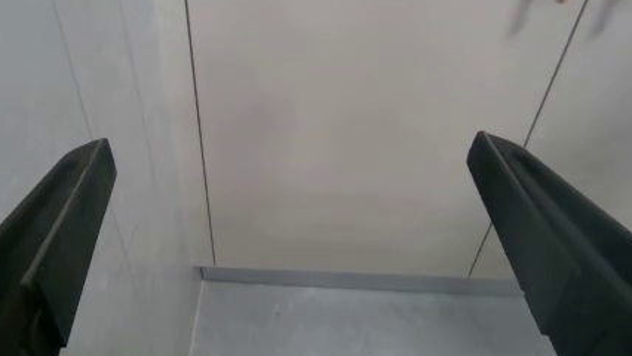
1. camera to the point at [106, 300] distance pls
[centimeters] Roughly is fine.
The depth is 42cm.
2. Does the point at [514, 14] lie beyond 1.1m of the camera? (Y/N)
N
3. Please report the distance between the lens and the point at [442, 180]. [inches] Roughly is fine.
It's roughly 29in from the lens.
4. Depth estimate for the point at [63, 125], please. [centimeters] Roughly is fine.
It's about 34cm away.
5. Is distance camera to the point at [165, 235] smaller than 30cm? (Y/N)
N
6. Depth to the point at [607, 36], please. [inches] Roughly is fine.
Looks like 23in.
